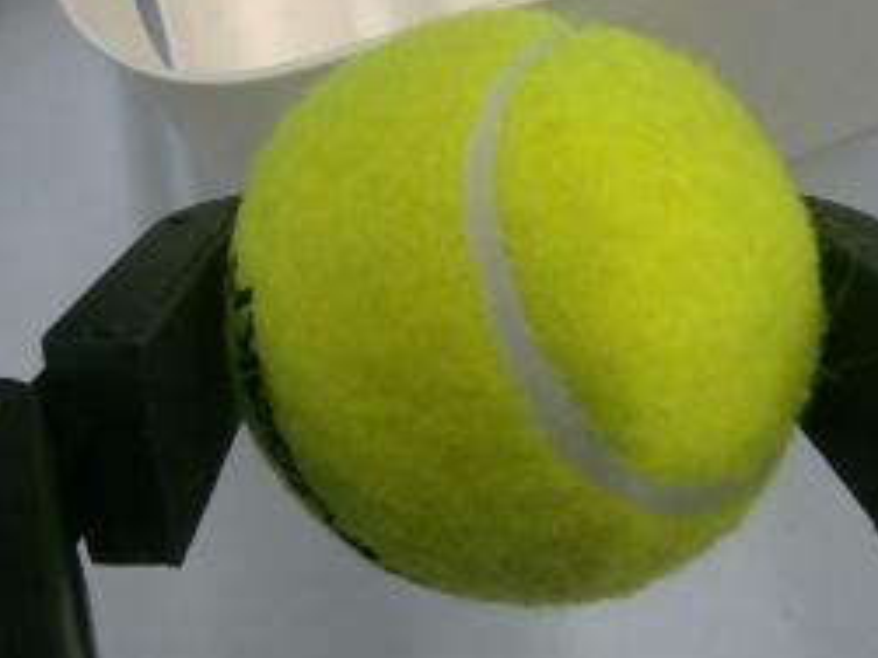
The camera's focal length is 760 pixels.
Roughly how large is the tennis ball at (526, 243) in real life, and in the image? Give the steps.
Real size ≈ 5.9 cm
Endpoints: (526, 12), (526, 603)
Size in pixels = 603 - 12 = 591 px
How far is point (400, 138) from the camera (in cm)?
7.0
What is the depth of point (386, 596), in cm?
22.9
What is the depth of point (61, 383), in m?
0.070
